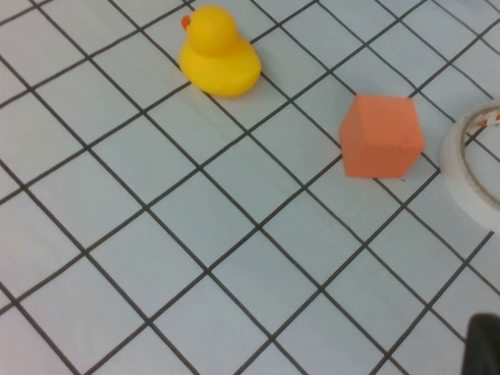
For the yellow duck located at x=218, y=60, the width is 4.2 cm.
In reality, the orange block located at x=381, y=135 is 5.1 cm wide.
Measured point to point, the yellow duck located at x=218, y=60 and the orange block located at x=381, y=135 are 10.6 cm apart.
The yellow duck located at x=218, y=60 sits 36.8 cm from the camera.
